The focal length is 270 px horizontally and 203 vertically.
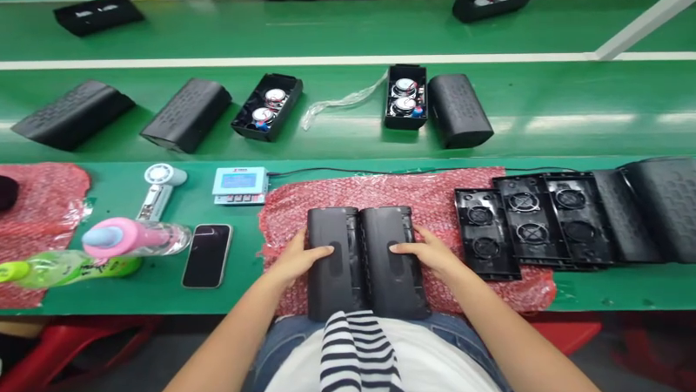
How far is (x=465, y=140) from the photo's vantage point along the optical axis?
23.23 inches

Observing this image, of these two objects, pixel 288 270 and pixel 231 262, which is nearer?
pixel 288 270

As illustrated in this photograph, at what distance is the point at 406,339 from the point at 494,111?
72.3 cm

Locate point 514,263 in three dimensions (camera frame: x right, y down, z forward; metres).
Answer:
(0.318, 0.165, 0.567)

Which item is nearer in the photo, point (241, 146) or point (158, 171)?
point (158, 171)

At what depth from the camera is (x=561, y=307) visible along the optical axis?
22.51 inches

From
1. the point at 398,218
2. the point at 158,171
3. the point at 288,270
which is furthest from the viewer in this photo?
the point at 158,171

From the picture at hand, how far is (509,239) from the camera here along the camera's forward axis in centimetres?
57.2

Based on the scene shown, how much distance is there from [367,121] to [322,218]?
15.21 inches

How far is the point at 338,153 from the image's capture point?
2.170ft

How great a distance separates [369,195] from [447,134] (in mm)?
252

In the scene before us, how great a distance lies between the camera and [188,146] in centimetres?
65.0

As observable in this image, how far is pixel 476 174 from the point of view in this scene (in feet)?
2.041

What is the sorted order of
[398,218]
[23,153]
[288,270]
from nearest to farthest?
[288,270]
[398,218]
[23,153]

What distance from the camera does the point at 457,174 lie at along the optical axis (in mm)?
618

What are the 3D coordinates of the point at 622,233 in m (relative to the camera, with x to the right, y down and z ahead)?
(0.515, 0.089, 0.545)

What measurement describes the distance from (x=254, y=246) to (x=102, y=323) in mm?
790

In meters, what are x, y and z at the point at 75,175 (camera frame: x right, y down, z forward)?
(-0.647, -0.068, 0.639)

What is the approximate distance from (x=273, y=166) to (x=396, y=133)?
1.056 ft

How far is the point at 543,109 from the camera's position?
699 mm

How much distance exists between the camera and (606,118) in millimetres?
715

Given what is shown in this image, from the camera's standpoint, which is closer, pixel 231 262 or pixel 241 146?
pixel 231 262

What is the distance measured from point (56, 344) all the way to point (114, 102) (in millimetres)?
910
